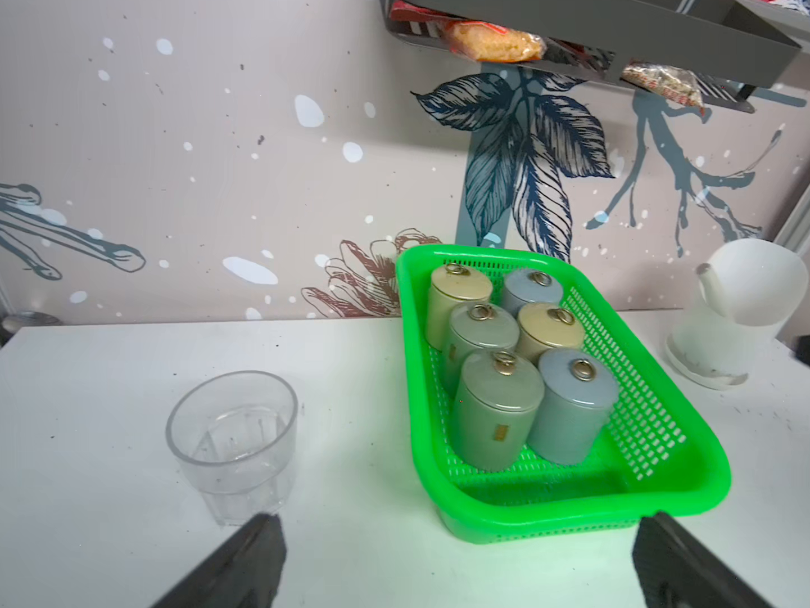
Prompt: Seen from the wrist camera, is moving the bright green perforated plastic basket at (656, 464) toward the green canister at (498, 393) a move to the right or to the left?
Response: left

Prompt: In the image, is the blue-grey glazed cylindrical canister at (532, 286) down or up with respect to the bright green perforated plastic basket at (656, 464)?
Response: up

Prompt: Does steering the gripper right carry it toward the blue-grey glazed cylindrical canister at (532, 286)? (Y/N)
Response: Y

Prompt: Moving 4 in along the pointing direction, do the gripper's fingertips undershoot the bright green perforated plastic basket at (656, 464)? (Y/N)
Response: Y

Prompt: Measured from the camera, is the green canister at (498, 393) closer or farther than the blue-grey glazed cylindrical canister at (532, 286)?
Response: closer

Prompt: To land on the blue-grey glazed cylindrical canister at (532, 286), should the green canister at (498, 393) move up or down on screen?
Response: up

